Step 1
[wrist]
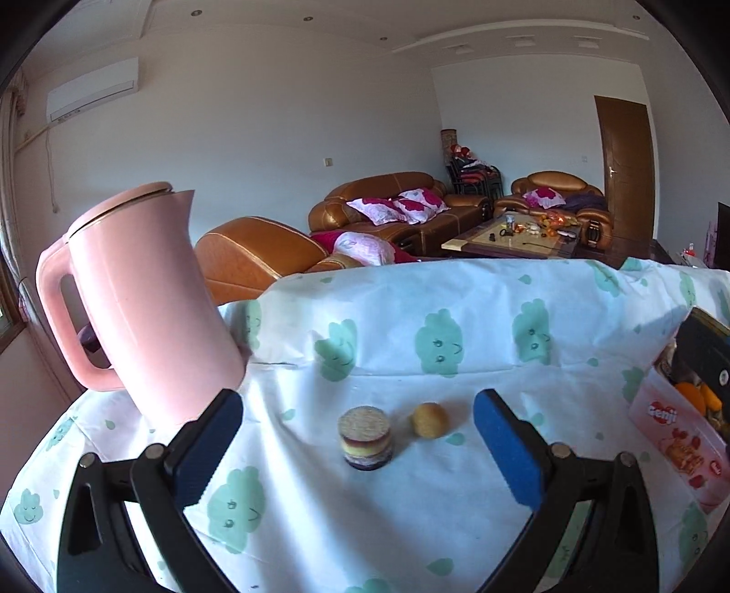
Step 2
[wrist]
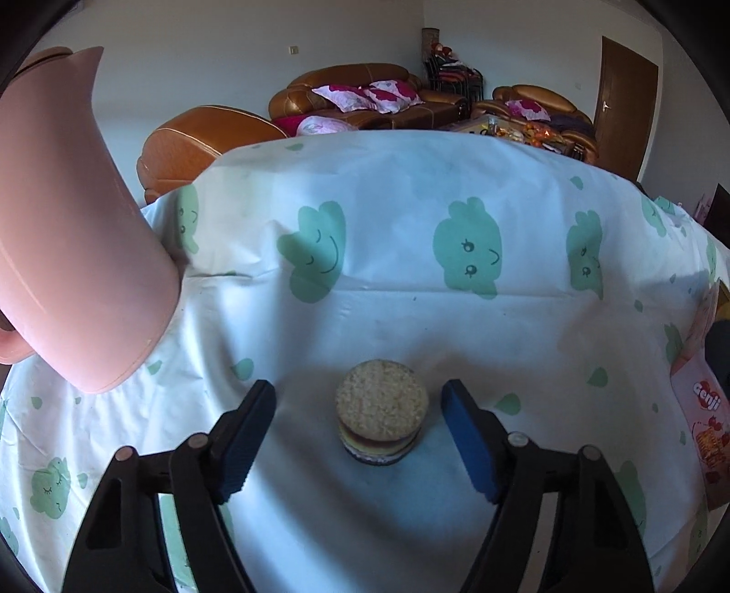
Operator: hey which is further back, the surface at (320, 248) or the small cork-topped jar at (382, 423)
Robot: the surface at (320, 248)
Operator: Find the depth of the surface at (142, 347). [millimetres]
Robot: 140 millimeters
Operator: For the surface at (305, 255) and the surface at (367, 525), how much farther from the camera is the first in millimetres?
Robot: 81 millimeters
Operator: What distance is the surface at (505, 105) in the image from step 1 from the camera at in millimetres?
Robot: 2833 millimeters
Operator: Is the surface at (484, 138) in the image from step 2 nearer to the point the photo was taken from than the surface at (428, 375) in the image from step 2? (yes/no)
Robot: no
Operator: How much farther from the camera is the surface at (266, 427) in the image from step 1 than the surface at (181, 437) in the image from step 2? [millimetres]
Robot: 92 millimeters
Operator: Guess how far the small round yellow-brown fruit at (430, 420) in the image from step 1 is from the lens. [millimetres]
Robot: 170 millimeters
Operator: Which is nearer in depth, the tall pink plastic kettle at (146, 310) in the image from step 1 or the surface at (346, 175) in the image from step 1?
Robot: the tall pink plastic kettle at (146, 310) in the image from step 1
